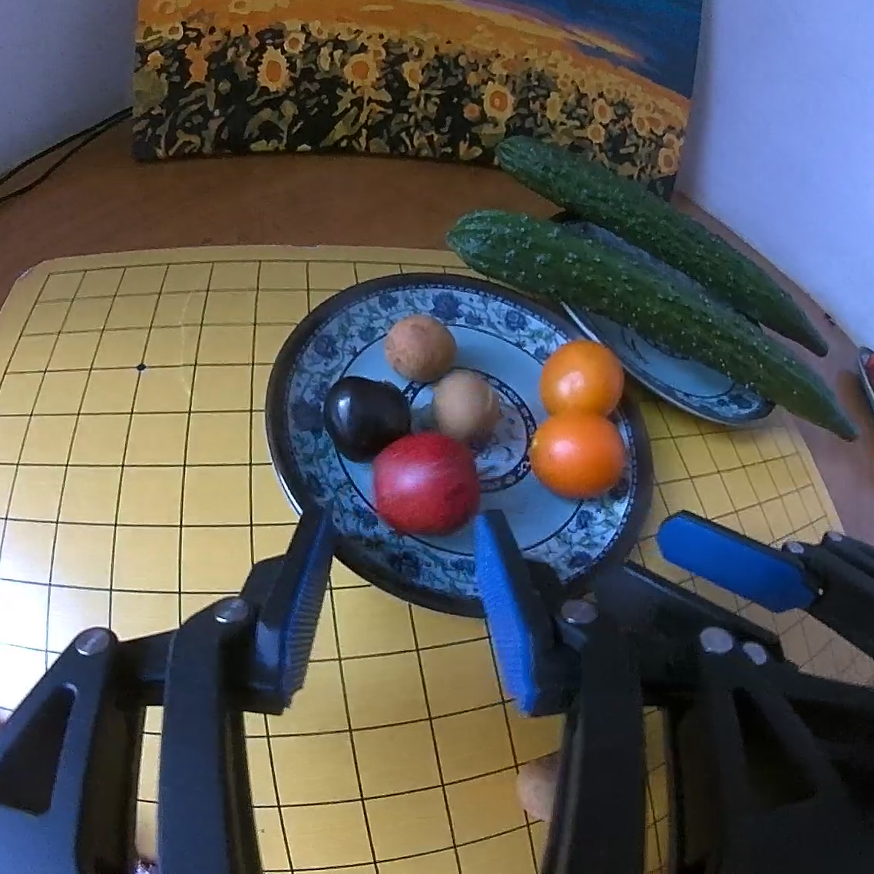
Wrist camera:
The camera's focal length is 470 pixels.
what's the real distance the sunflower painting at x=434, y=15 to the blue-patterned plate at x=506, y=335
They're about 25.7 cm apart.

Planning a pinch grasp on the red fruit at x=425, y=484: how wide is it?
Around 3.0 cm, I'd say.

Quick one: depth of the red fruit at x=425, y=484?
The depth is 12.8 cm.

Which of these is closer to the viewer: the blue-patterned plate at x=506, y=335 or the sunflower painting at x=434, y=15?
The blue-patterned plate is closer to the camera.

